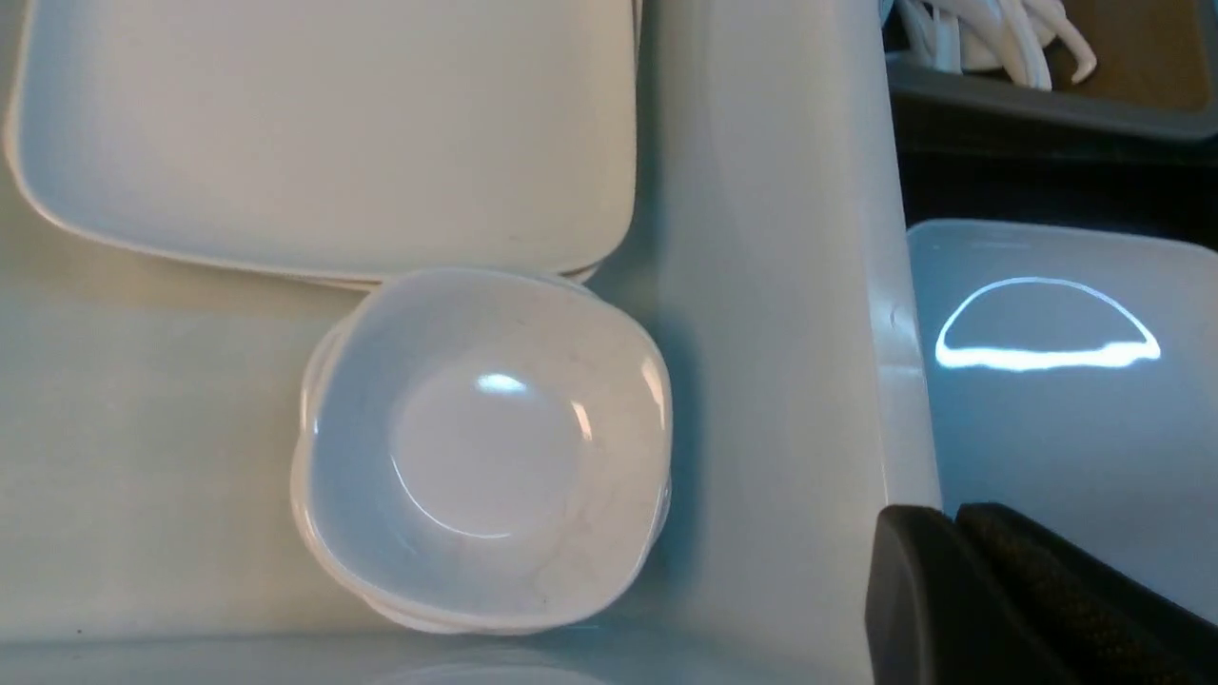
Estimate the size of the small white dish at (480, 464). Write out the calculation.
Real size ≈ 12.6 cm
Opposite edges: (307, 424), (667, 480)
Apparent size = √((667 - 307)² + (480 - 424)²) = 364 px
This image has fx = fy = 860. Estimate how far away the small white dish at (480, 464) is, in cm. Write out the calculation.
Distance from the camera = focal length × real size / apparent size = 860 × 12.6 / 364 = 29.8 cm
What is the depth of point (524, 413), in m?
0.326
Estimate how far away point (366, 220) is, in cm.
34.1
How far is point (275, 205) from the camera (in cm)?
33.2
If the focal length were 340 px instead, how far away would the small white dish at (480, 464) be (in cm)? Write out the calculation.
Distance from the camera = focal length × real size / apparent size = 340 × 12.6 / 364 = 11.8 cm
